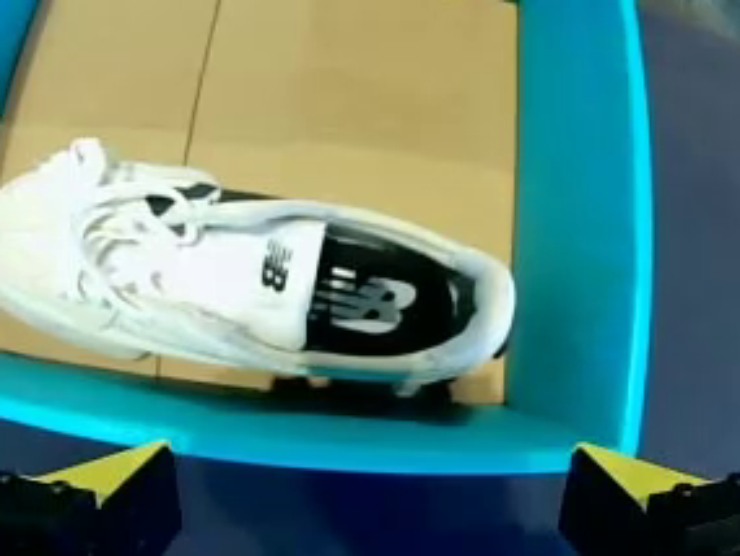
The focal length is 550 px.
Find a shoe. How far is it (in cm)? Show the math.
Location: (125, 258)
Edge pixels: (219, 362), (261, 198)
Size in pixels = sqrt((261 - 219)^2 + (362 - 198)^2) = 169 px
True size ≈ 7.0 cm
Depth = focal length * true size / size in pixels = 550 * 7.0 / 169 = 22.8 cm
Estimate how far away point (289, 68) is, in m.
0.336
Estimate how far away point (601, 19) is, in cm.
24.3
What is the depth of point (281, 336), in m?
0.211
